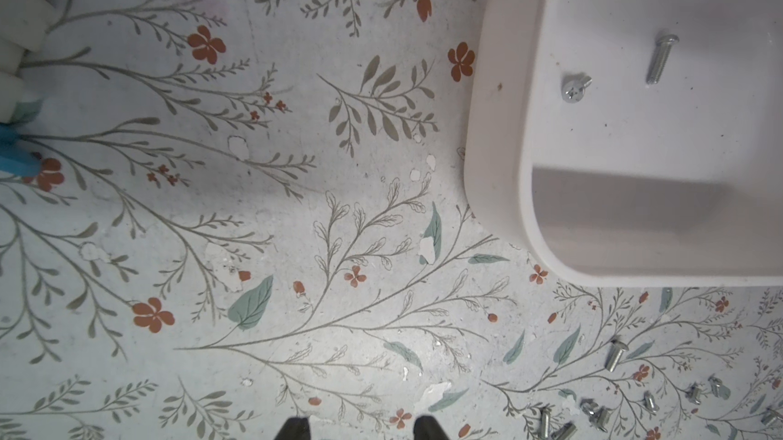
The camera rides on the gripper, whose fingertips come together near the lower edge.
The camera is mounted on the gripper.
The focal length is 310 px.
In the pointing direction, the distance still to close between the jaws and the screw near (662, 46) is 0.150 m.
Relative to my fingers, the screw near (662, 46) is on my right.
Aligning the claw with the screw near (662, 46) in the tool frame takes 0.171 m right and 0.112 m up.
